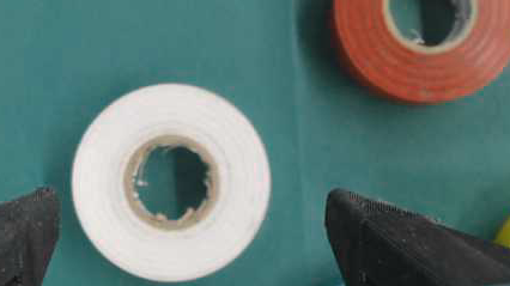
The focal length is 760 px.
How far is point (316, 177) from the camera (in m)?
0.320
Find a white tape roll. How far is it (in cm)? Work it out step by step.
Location: (157, 248)
Opposite edges: (101, 112), (241, 252)
Size in the image = √((241 - 101)² + (252 - 112)²) = 198 px
Actual size ≈ 7.8 cm
Depth = focal length × actual size / size in the image = 760 × 7.8 / 198 = 29.9 cm
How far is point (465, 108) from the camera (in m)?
0.321
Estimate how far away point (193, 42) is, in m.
0.321
